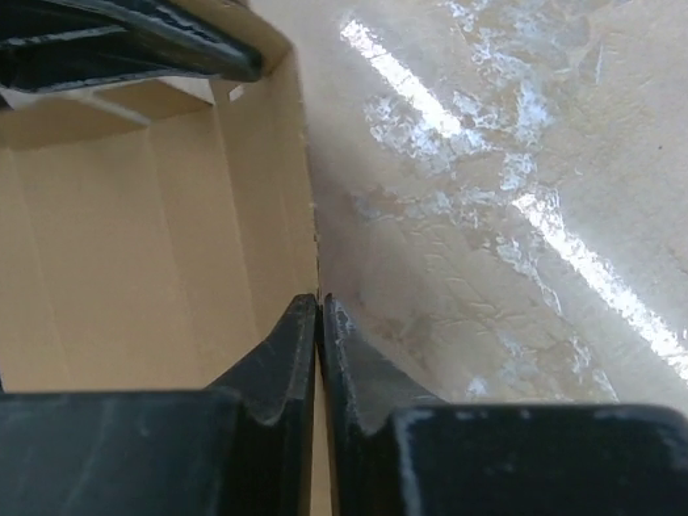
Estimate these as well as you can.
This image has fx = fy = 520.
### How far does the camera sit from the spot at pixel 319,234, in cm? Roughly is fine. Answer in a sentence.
From the lens, the spot at pixel 319,234 is about 30 cm away.

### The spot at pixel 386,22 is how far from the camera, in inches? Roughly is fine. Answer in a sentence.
The spot at pixel 386,22 is at a depth of 11 in.

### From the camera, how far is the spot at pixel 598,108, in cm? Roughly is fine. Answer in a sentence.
The distance from the camera to the spot at pixel 598,108 is 26 cm.

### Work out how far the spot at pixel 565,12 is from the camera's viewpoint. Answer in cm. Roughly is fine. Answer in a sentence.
The z-distance from the camera to the spot at pixel 565,12 is 26 cm.

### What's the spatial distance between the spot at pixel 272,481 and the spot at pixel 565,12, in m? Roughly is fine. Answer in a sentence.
The straight-line distance between the spot at pixel 272,481 and the spot at pixel 565,12 is 0.29 m.

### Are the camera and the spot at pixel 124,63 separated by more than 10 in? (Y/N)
N.

